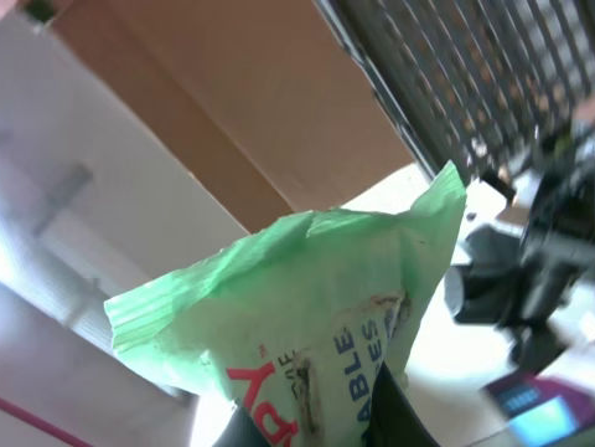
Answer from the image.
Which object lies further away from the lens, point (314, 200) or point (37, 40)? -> point (37, 40)
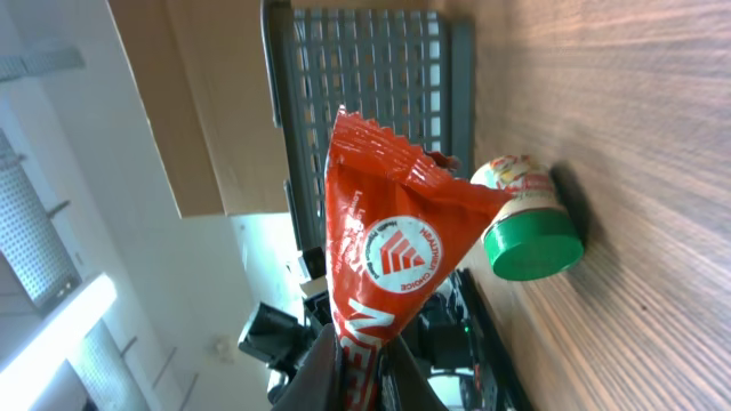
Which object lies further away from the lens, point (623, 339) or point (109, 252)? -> point (109, 252)
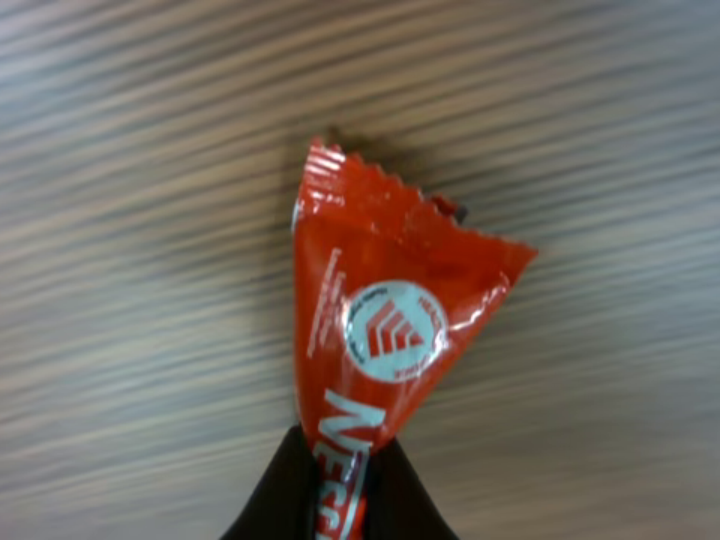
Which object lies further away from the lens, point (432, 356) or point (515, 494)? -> point (515, 494)
